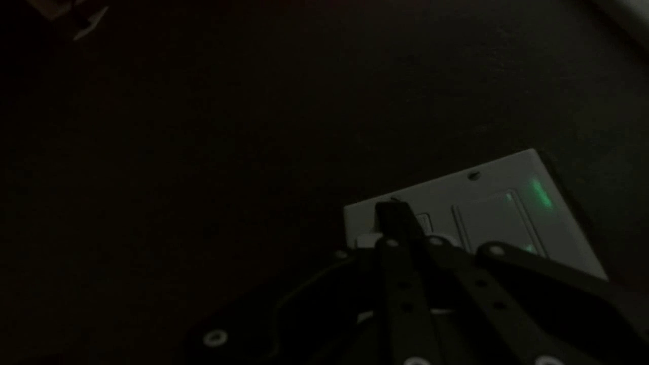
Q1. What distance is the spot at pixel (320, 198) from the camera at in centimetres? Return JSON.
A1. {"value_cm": 24.6}

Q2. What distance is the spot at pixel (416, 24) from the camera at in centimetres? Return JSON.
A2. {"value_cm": 29.7}

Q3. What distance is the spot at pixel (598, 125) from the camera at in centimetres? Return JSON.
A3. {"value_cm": 19.3}

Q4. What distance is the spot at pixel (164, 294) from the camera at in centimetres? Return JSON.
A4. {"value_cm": 26.0}

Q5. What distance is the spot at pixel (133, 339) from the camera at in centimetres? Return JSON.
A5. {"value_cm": 25.2}

